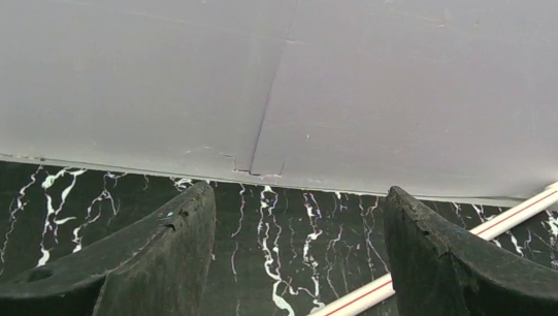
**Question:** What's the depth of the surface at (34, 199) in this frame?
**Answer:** 557 mm

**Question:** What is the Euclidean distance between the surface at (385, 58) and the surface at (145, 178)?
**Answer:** 348 mm

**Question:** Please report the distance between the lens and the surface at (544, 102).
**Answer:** 571 mm

